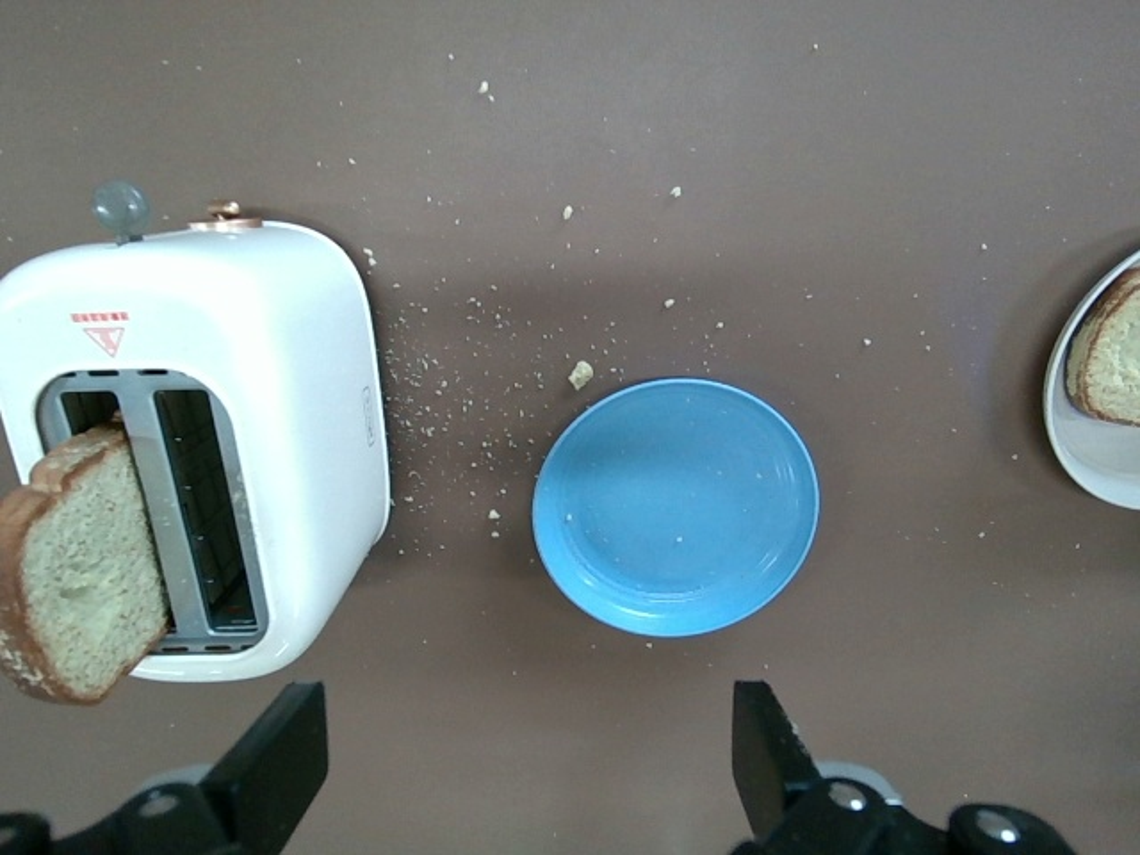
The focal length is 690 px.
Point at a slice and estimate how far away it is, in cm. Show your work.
Pixel: (81, 574)
Edges: (83, 433), (83, 702)
Size in pixels = 702 - 433 = 269 px
Actual size: about 11.6 cm
Distance = focal length * actual size / size in pixels = 690 * 11.6 / 269 = 29.8 cm
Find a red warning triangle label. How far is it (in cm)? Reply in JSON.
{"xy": [109, 337], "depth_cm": 29.2}
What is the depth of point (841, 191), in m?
0.426
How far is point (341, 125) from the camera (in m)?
0.411
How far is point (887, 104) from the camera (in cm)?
40.9
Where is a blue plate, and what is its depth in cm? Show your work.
Pixel: (679, 490)
Edges: (533, 507), (818, 507)
Size in pixels = 818 - 533 = 285 px
Actual size: about 19.8 cm
Distance = focal length * actual size / size in pixels = 690 * 19.8 / 285 = 47.9 cm
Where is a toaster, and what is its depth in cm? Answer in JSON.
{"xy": [219, 333], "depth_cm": 29.5}
